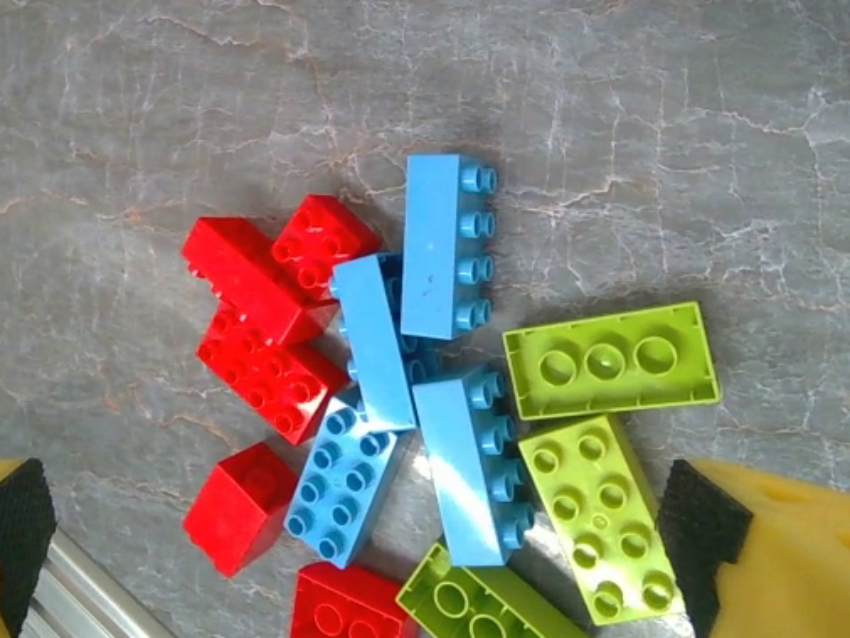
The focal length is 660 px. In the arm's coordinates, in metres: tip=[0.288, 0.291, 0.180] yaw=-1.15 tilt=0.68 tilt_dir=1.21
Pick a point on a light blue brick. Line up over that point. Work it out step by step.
Light blue brick: pixel (354, 458)
Where the gripper would land: (576, 345)
Offset right in the picture ≈ -0.082 m
Offset up in the picture ≈ -0.049 m
Picture right, in the arm's axes = (cos(yaw), sin(yaw)) = (cos(-1.15), sin(-1.15)) = (0.408, -0.913)
Picture up, in the arm's axes = (-sin(yaw), cos(yaw)) = (0.913, 0.408)
Move = offset right × picture right + offset up × picture up = -0.082 × (0.408, -0.913) + (-0.049) × (0.913, 0.408) = (-0.078, 0.055) m
New position = tip + move = (0.288, 0.291) + (-0.078, 0.055) = (0.210, 0.346) m
Length of the move = √((-0.078)² + 0.055²) = 0.095 m
Lined up to begin with (within 0.02 m)? 0.095 ≥ 0.02, so no
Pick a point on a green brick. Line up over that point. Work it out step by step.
Green brick: pixel (645, 357)
Where the gripper would land: (576, 345)
Offset right in the picture ≈ 0.022 m
Offset up in the picture ≈ -0.002 m
Picture right, in the arm's axes = (cos(yaw), sin(yaw)) = (cos(-1.15), sin(-1.15)) = (0.408, -0.913)
Picture up, in the arm's axes = (-sin(yaw), cos(yaw)) = (0.913, 0.408)
Move = offset right × picture right + offset up × picture up = 0.022 × (0.408, -0.913) + (-0.002) × (0.913, 0.408) = (0.007, -0.021) m
New position = tip + move = (0.288, 0.291) + (0.007, -0.021) = (0.295, 0.270) m
Length of the move = √(0.007² + (-0.021)²) = 0.022 m
Lined up to begin with (within 0.02 m)? 0.022 ≥ 0.02, so no
